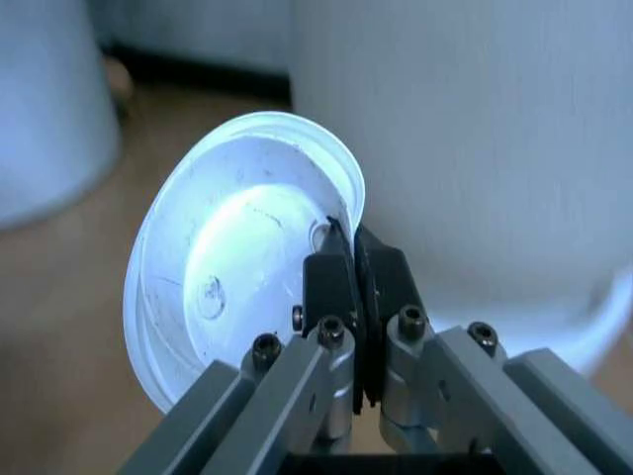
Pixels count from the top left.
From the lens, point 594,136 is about 7 in away.
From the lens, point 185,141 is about 27 in away.
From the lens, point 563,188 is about 7 in away.
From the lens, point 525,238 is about 8 in away.
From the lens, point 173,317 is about 6 in away.
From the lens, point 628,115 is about 6 in away.
